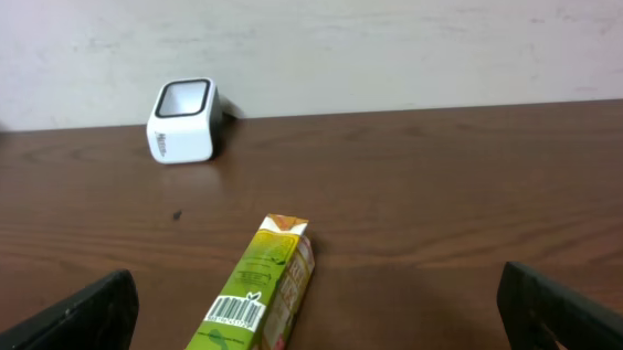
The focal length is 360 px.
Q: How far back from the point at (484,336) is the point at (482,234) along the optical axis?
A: 8.5 centimeters.
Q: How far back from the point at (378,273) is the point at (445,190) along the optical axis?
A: 9.3 centimeters.
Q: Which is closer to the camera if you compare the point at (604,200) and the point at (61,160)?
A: The point at (604,200).
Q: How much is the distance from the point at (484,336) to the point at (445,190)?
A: 18.0 centimeters.
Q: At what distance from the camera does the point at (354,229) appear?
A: 36.2 centimeters.
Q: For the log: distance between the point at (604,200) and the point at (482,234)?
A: 14.6 centimeters.
